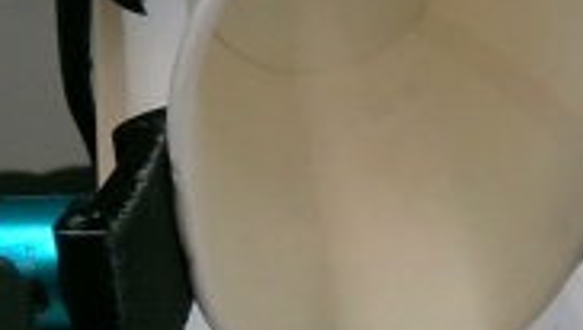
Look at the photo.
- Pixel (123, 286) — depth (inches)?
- Close to 2.9 in.
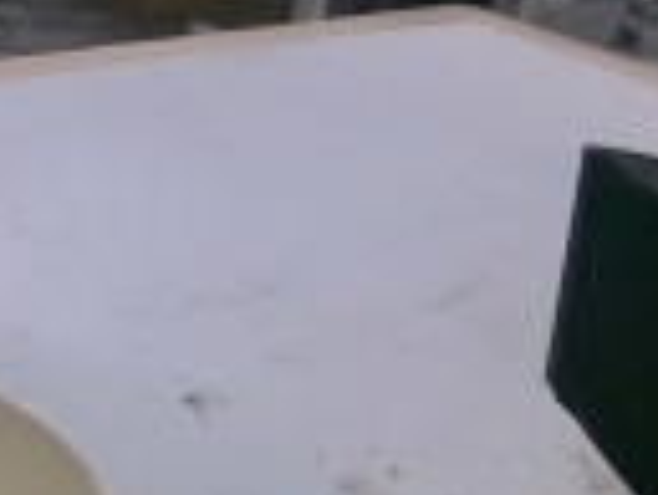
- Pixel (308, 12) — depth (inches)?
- Close to 99.0 in.
